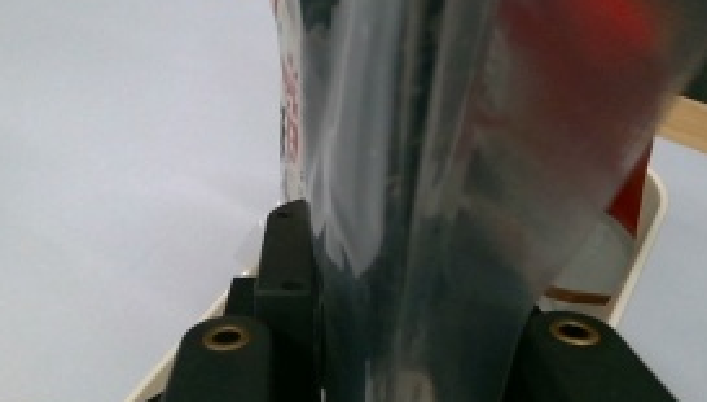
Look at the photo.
<question>From the camera, how far is pixel column 293, row 271?
A: 85 mm B: 52 mm C: 138 mm</question>
<answer>A: 85 mm</answer>
<question>Guess how far pixel column 53, row 71 is from the lens.
A: 423 mm B: 1808 mm C: 875 mm</question>
<answer>A: 423 mm</answer>
<question>From the camera, how far is pixel column 63, row 162?
A: 243 mm B: 848 mm C: 559 mm D: 368 mm</question>
<answer>D: 368 mm</answer>
<question>At what distance from the camera does pixel column 91, row 159 appear?
A: 740 mm B: 2949 mm C: 371 mm D: 1478 mm</question>
<answer>C: 371 mm</answer>
<question>What's nearer the camera in this picture, pixel column 607, row 268 or pixel column 58, row 245?
A: pixel column 58, row 245 B: pixel column 607, row 268</question>
<answer>B: pixel column 607, row 268</answer>
<question>i need the depth for pixel column 218, row 19
A: 241 mm B: 469 mm</question>
<answer>B: 469 mm</answer>
<question>How far off is pixel column 293, row 271 from pixel column 53, row 71?
A: 667 mm B: 422 mm C: 267 mm</question>
<answer>B: 422 mm</answer>
